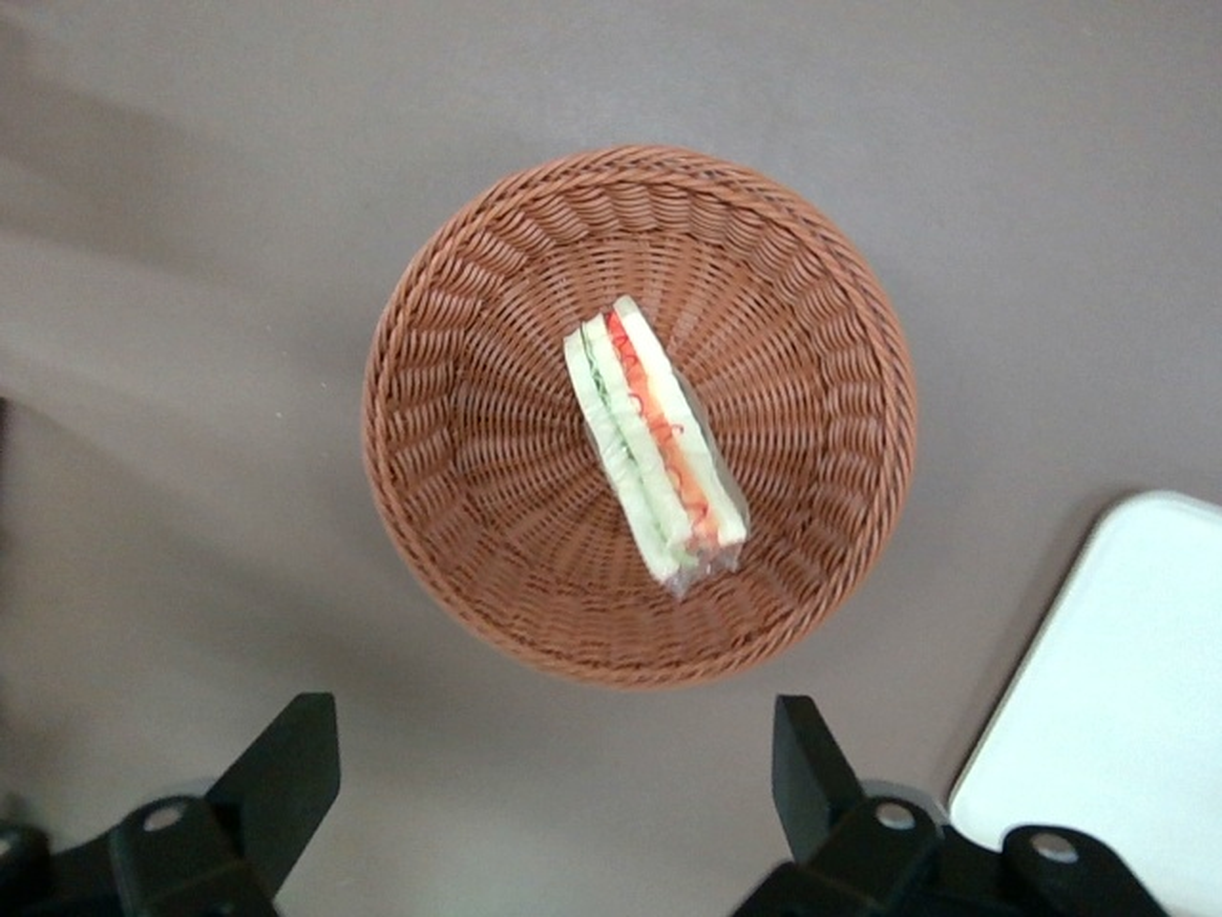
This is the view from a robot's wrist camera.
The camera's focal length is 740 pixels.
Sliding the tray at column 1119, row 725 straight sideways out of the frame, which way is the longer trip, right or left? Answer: left
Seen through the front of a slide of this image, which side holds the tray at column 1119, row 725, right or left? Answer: right
